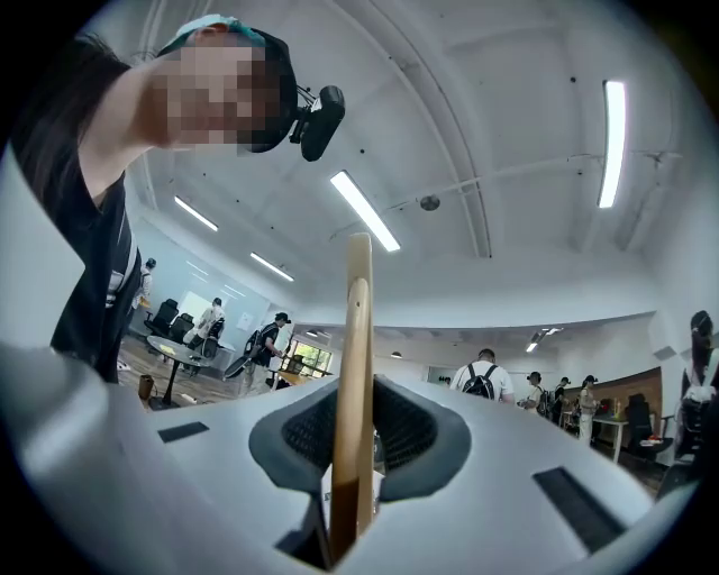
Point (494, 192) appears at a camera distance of 1.85 meters.
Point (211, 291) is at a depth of 4.15 meters.
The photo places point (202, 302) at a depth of 3.91 meters.
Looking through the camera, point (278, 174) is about 2.84 meters away.
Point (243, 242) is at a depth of 4.89 meters.
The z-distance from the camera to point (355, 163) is 2.36 meters.
